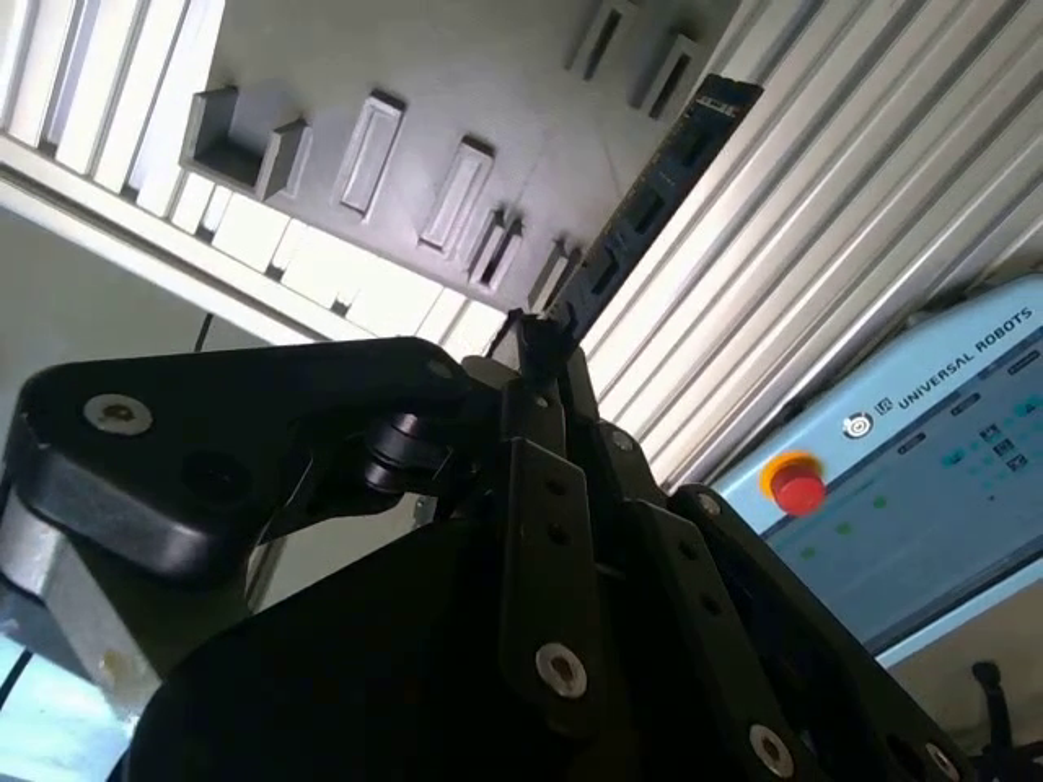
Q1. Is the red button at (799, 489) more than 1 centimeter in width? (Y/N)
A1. Y

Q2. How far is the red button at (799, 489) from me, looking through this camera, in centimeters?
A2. 37.1 centimeters

